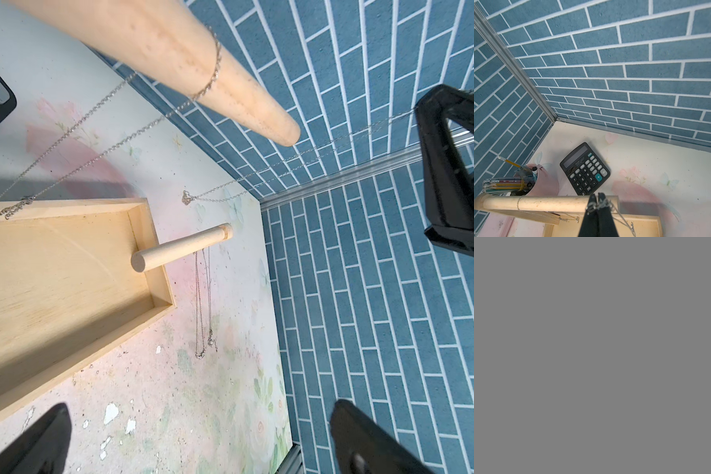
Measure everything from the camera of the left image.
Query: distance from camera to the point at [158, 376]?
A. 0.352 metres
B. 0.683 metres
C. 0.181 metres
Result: A
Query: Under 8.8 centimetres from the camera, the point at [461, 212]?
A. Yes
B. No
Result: B
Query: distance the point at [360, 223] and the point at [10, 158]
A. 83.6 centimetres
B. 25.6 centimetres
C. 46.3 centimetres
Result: A
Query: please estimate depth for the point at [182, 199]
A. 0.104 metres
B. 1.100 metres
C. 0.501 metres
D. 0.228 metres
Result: C
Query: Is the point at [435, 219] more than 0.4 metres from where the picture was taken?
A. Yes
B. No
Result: B
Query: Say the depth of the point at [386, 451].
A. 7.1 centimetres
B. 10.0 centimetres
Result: A
